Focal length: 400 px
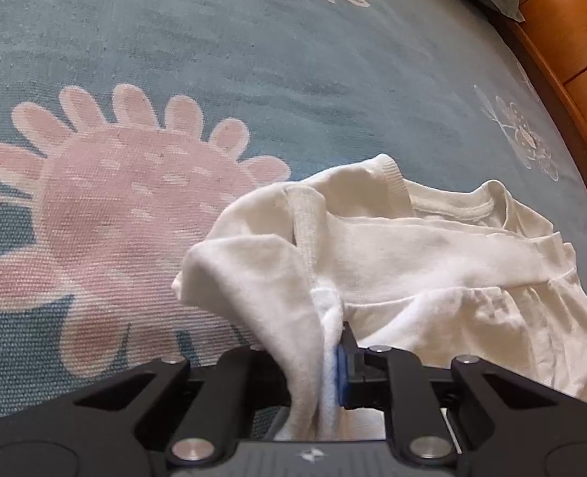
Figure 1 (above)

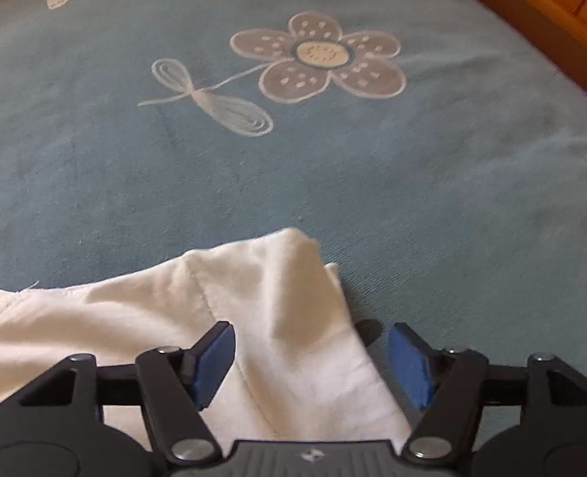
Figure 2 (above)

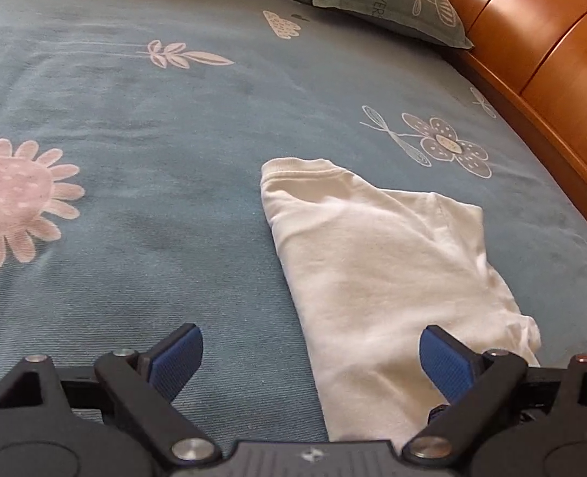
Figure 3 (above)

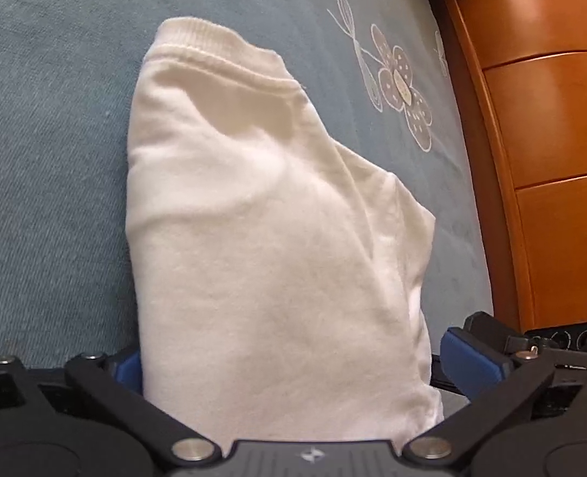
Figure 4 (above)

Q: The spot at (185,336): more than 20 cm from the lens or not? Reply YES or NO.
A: NO
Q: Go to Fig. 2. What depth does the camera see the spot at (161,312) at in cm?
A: Close to 18.3 cm.
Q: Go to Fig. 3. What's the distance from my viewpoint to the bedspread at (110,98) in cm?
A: Estimated at 36.4 cm.
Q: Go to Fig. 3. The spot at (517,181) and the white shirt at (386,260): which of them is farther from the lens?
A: The more distant is the spot at (517,181).
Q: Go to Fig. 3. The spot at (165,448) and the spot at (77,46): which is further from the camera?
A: The spot at (77,46), by depth.
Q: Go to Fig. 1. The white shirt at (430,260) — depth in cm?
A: The white shirt at (430,260) sits about 21.0 cm away.
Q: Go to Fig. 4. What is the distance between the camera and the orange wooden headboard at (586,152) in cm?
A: I'd say 58.6 cm.
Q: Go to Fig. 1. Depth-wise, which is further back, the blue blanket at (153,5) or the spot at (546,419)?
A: That would be the blue blanket at (153,5).
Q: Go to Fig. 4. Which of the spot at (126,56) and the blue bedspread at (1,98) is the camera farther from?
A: The spot at (126,56) lies farther out.
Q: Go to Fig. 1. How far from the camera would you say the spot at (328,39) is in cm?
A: That's 28.9 cm.
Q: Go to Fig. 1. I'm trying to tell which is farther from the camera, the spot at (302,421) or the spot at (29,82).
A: The more distant is the spot at (29,82).
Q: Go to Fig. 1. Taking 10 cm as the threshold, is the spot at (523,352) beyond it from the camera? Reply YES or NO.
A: YES
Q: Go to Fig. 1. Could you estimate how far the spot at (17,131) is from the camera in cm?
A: 12.3 cm.
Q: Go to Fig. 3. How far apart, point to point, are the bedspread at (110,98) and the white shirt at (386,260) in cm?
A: That's roughly 30.9 cm.
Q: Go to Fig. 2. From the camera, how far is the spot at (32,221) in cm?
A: The spot at (32,221) sits about 22.6 cm away.
